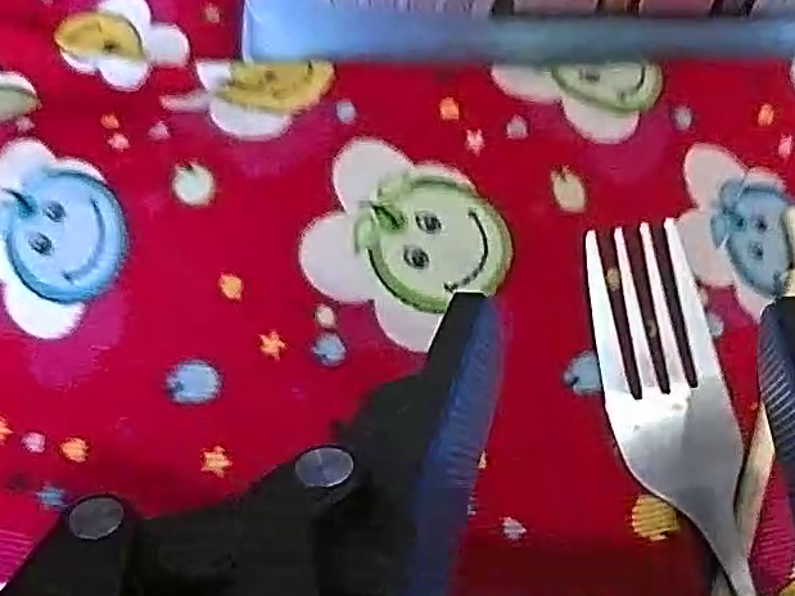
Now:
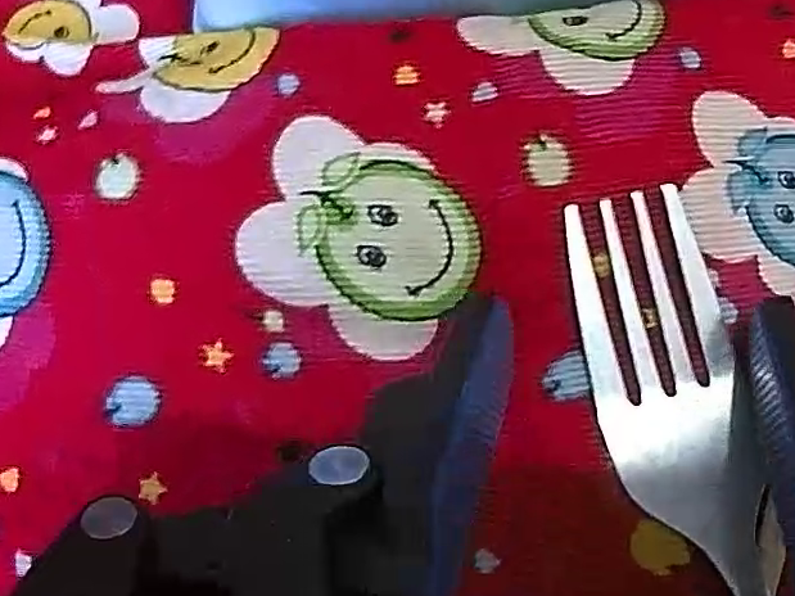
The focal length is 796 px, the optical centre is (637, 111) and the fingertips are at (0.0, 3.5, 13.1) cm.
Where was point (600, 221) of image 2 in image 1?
[613, 244]
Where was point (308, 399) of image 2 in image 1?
[352, 383]
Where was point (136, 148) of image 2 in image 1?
[209, 159]
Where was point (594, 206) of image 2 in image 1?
[607, 231]
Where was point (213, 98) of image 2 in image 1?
[278, 120]
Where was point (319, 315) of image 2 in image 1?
[365, 310]
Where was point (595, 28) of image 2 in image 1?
[607, 86]
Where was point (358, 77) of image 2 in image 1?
[407, 110]
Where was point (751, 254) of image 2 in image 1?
[730, 282]
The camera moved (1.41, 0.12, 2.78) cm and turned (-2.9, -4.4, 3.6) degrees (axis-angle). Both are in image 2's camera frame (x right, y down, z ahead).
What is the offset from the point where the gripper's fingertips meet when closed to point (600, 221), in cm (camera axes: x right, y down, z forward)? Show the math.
In image 1: (613, 244)
Lens distortion: small
Without the rotation = (613, 244) rotated by (2.9, 4.4, -3.6) degrees = (681, 202)
Disparity in x = 681 - 600 = 81 px
Pixels from centre = 681 - 637 = 44 px
Depth = (focal length · move right - pixels from centre · move ahead) / disparity = (796 · 1.41 - 44 · 2.78) / 81 = (1122.36 - 122.32) / 81 = 1000.04 / 81 = 12.3 cm
Right of the camera = (x - centre x) · depth / focal length = (600 - 637) · 12.3 / 796 = -0.6 cm
Down from the camera = (y - centre y) · depth / focal length = (221 - 111) · 12.3 / 796 = 1.7 cm
From the fingertips = (right, down, depth) - fingertips = (-0.6, 1.7, 12.3) - (0.0, 3.5, 13.1) = (-0.6, -1.8, -0.8) cm
Is that point where the fingertips would close? no
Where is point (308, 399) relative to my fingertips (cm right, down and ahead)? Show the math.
In image 1: (352, 383)
Lens distortion: too large to triangulate
Estimated depth ≈ 10.6 cm
Right of the camera ≈ -4.9 cm
Down from the camera ≈ 4.3 cm
From the fingertips = (right, down, depth) - fingertips = (-4.9, 4.3, 10.6) - (0.0, 3.5, 13.1) = (-4.9, 0.8, -2.5) cm
Is that point where the fingertips would close? maybe
